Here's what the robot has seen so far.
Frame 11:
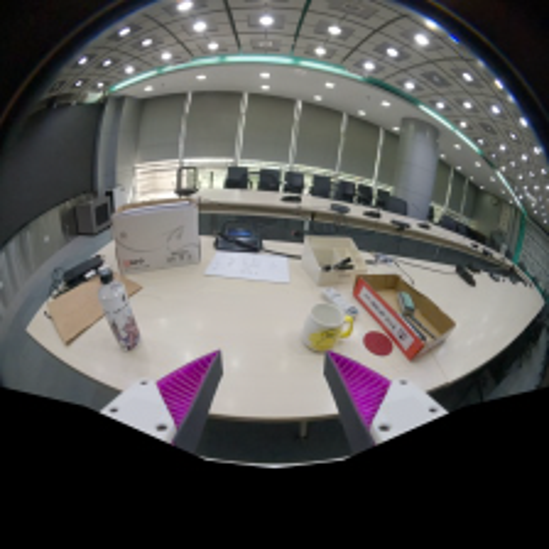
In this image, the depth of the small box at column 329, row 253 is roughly 0.81 m.
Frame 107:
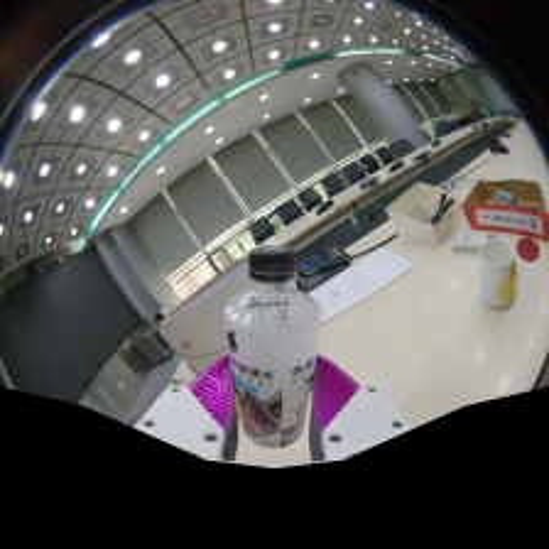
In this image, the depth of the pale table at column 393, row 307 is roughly 0.39 m.
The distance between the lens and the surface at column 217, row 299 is 0.50 m.
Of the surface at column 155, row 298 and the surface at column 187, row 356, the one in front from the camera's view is the surface at column 187, row 356.
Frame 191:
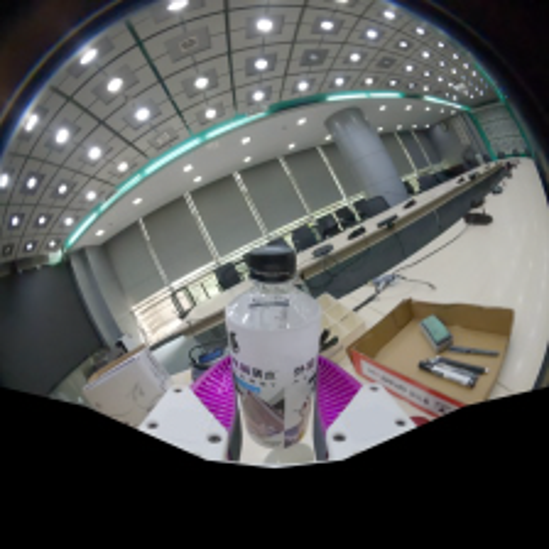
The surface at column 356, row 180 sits 4.29 m from the camera.
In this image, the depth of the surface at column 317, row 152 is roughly 5.67 m.
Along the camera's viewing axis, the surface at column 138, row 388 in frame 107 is 2.91 m out.
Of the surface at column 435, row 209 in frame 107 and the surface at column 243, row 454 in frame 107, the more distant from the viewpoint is the surface at column 435, row 209 in frame 107.
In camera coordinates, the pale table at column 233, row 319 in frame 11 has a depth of 0.54 m.
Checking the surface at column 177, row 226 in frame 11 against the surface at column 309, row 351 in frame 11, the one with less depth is the surface at column 309, row 351 in frame 11.
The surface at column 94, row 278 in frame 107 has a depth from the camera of 3.17 m.
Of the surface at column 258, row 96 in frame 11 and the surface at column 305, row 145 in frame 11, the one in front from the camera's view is the surface at column 258, row 96 in frame 11.
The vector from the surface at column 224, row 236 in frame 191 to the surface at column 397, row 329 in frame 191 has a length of 5.04 m.
